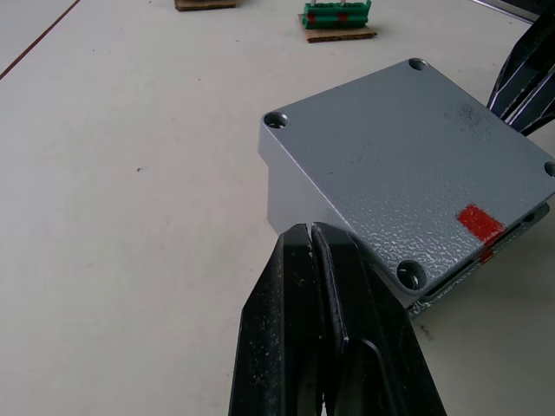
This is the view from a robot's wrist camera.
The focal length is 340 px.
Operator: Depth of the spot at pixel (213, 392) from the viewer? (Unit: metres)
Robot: 0.113 m from the camera.
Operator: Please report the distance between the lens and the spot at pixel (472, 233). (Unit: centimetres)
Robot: Its depth is about 9.0 cm.
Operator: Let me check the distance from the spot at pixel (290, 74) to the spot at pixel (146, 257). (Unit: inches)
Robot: Around 5.4 in.
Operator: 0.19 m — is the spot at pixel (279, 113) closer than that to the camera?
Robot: Yes.
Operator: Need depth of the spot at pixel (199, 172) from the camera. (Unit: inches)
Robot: It's about 6.4 in away.
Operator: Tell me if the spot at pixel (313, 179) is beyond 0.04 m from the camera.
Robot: Yes.
